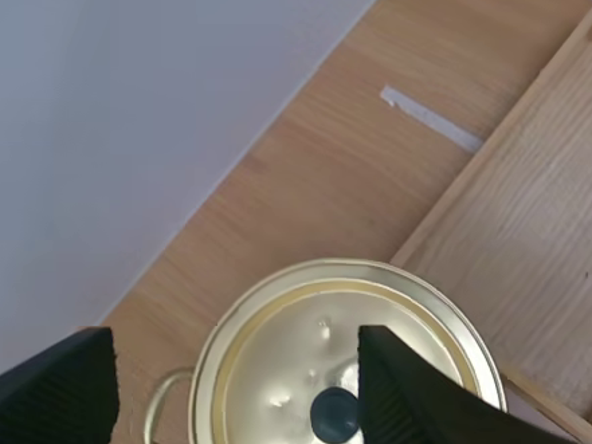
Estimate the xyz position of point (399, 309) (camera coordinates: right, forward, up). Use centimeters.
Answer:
(5.5, 28.0, -4.6)

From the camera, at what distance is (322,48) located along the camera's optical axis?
41.9 cm

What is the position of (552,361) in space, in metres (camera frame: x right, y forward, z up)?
(0.158, 0.326, -0.086)

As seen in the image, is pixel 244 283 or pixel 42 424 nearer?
pixel 42 424

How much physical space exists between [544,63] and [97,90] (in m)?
0.314

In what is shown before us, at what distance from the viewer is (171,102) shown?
1.072 feet

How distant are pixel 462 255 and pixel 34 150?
26.5 cm

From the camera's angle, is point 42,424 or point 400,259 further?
point 400,259

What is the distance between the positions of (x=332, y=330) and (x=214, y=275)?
12.4 cm

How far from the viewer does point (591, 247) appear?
13.40 inches

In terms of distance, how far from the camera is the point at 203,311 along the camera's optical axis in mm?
374

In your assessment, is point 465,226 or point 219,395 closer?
point 219,395

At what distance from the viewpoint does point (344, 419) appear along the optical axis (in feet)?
0.876

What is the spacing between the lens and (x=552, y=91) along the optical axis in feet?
1.222

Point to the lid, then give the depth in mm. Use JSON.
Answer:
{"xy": [296, 368], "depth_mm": 285}

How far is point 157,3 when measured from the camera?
0.263 metres

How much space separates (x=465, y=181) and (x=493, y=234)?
1.60 inches

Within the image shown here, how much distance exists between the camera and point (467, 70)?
39.5 centimetres
